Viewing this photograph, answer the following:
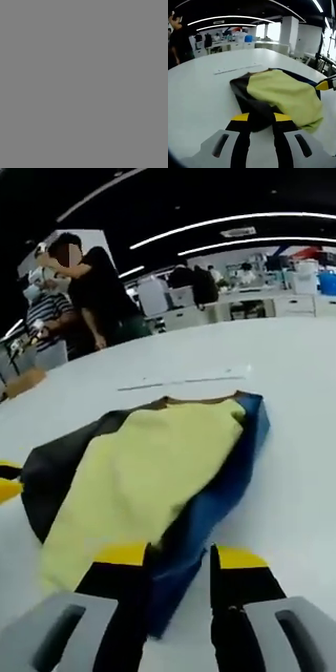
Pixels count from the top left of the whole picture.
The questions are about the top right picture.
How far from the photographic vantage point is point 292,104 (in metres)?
0.16

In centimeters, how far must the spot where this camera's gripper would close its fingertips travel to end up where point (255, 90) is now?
9.9

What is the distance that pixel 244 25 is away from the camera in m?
4.88

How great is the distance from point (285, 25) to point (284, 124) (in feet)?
15.79

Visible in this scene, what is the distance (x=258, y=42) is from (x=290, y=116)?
2733mm

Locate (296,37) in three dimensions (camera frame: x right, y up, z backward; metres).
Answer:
(2.543, 2.804, -3.189)

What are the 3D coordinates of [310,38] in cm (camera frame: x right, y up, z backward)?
(337.2, 272.4, -269.7)

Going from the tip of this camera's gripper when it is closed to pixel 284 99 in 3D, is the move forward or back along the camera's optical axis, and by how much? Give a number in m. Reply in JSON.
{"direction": "forward", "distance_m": 0.057}

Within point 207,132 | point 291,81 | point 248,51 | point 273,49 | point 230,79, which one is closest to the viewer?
point 207,132

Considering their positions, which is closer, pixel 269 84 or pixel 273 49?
pixel 269 84

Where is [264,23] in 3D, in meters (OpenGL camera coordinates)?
(0.875, 5.045, -4.551)

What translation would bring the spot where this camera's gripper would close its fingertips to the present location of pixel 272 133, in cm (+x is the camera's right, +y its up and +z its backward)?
(3.0, -6.4, -0.9)

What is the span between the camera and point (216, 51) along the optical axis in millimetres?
3931

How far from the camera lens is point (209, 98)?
0.714 ft

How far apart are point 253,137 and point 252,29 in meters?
6.99

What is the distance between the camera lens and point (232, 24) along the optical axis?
14.605ft

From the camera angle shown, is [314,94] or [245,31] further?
[245,31]

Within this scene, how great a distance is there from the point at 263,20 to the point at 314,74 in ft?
21.36

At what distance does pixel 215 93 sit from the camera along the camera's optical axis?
240 mm

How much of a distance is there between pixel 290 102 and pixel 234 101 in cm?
15.6

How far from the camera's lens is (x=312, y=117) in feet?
0.41

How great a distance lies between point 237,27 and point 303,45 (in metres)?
5.18

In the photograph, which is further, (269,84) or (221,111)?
(269,84)

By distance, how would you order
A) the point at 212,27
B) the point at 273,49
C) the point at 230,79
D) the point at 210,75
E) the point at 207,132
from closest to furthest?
the point at 207,132 → the point at 230,79 → the point at 210,75 → the point at 273,49 → the point at 212,27

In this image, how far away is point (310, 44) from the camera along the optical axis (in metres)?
2.86

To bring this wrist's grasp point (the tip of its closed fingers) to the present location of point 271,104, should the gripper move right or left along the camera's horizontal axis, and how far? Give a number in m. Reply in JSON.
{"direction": "right", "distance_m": 0.036}
